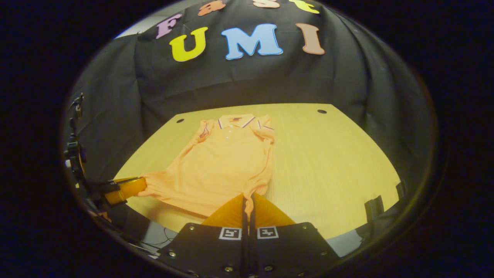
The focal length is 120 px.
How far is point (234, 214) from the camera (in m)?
0.097
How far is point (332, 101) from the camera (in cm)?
64.6
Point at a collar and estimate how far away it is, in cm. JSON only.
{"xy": [239, 121], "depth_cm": 55.5}
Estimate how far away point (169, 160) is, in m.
0.392
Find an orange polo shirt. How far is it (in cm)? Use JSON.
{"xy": [220, 168], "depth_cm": 34.2}
